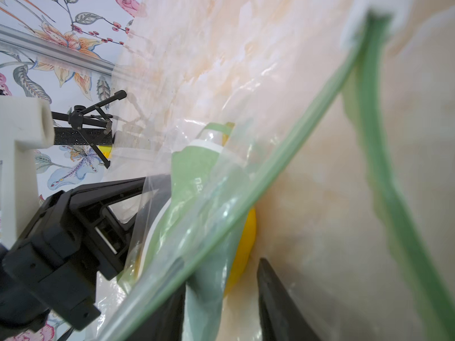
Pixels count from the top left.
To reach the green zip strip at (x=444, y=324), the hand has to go right.
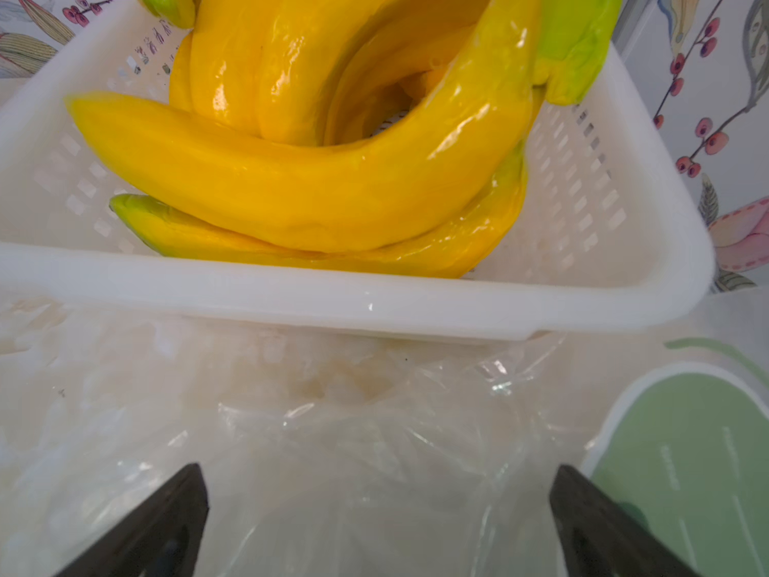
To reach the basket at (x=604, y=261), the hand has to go right.
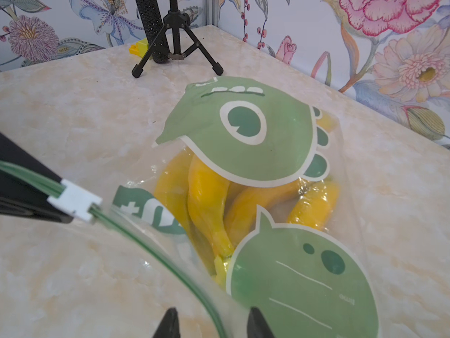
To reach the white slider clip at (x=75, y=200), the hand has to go left.
